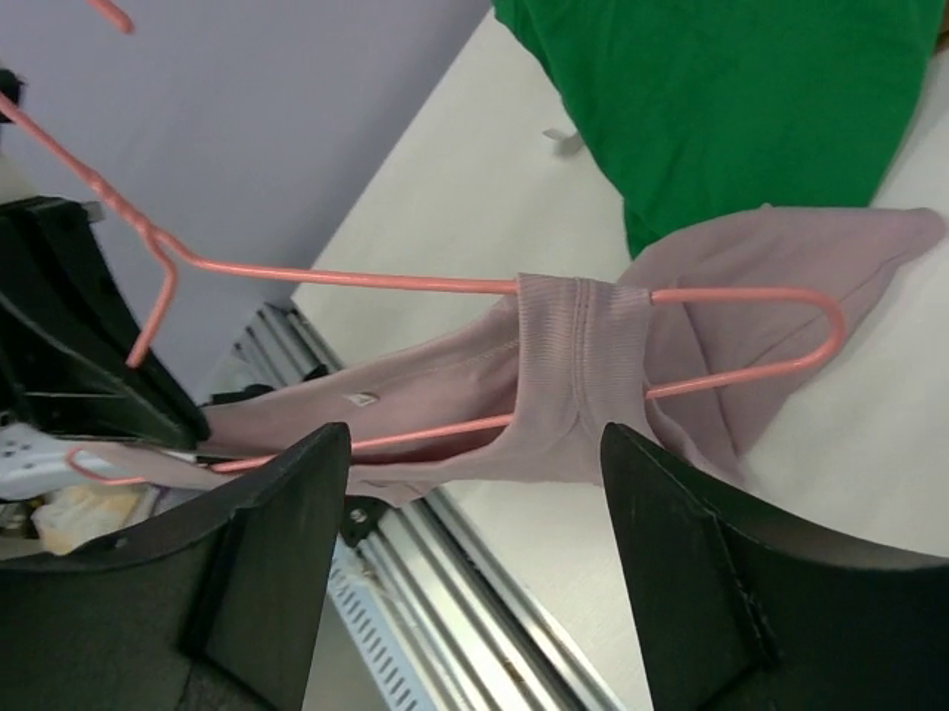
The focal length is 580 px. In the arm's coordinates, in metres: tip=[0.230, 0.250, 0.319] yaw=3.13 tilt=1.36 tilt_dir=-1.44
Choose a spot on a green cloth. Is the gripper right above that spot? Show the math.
Green cloth: at (722, 107)
Where the gripper would land: (744, 557)
Offset right in the picture ~ 0.060 m, ignoring height (the point only appears left of the landing spot because of the viewpoint)
Offset up in the picture ~ 0.306 m
Picture right, in the arm's axes = (cos(yaw), sin(yaw)) = (cos(3.13), sin(3.13)) = (-1.000, 0.012)
Picture up, in the arm's axes = (-sin(yaw), cos(yaw)) = (-0.012, -1.000)
Move = offset right * picture right + offset up * picture up = 0.060 * (-1.000, 0.012) + 0.306 * (-0.012, -1.000) = (-0.064, -0.305) m
Target = tip + move = (0.230, 0.250) + (-0.064, -0.305) = (0.166, -0.055) m
Length of the move = sqrt((-0.064)**2 + (-0.305)**2) = 0.312 m
Lined up (within 0.02 m)? 0.312 >= 0.02, so no
